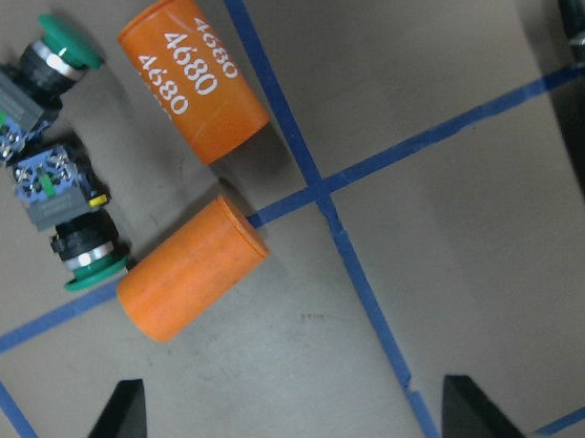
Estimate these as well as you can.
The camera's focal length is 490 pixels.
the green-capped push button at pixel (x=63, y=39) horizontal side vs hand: Left.
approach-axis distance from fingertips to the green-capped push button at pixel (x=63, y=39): 4.1 inches.
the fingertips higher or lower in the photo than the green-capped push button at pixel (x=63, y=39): Lower.
